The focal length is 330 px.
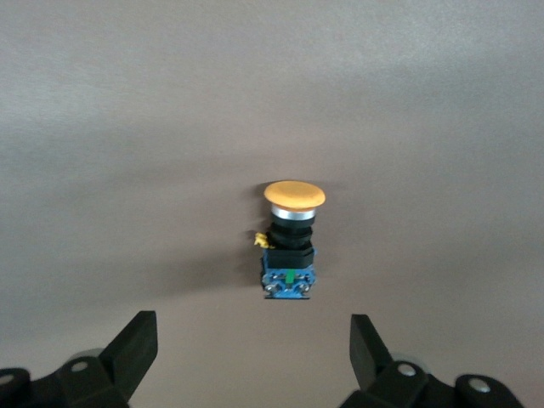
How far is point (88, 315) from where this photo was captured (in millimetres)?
247

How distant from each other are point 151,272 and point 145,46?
151mm

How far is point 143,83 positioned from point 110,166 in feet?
0.188

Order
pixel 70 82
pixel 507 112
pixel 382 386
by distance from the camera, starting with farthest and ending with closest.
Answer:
pixel 507 112, pixel 70 82, pixel 382 386

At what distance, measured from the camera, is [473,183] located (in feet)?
0.796

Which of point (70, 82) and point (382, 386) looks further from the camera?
point (70, 82)

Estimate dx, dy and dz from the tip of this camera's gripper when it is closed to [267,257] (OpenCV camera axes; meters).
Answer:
(0.005, -0.029, 0.056)

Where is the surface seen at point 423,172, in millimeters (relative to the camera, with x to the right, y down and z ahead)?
(107, -26, 236)

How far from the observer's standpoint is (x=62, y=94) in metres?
0.197

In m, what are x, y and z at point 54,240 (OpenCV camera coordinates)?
(-0.152, 0.022, 0.226)

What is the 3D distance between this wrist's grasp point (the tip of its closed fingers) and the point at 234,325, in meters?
0.107

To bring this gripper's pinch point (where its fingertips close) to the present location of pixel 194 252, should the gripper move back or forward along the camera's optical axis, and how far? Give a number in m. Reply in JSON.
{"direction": "forward", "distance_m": 0.075}

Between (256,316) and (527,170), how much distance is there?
0.768ft

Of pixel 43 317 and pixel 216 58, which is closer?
pixel 216 58

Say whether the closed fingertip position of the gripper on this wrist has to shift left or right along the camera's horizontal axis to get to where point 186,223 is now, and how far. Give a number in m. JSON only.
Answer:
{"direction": "left", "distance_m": 0.052}

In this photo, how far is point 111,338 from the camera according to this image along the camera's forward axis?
0.256 meters

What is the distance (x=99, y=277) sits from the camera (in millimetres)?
238

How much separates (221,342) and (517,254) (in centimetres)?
25.2

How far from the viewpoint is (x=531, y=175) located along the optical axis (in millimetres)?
245

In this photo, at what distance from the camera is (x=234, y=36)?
196 millimetres

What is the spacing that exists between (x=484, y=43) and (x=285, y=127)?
5.50 inches

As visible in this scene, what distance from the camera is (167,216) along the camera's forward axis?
0.228 m

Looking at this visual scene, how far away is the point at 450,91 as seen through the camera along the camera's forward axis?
21.9 centimetres

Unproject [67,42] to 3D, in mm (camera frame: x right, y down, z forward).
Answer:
(-119, -95, 188)

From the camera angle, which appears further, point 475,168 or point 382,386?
point 475,168

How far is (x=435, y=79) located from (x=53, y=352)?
0.344 m

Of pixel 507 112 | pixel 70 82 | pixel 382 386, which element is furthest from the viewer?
pixel 507 112
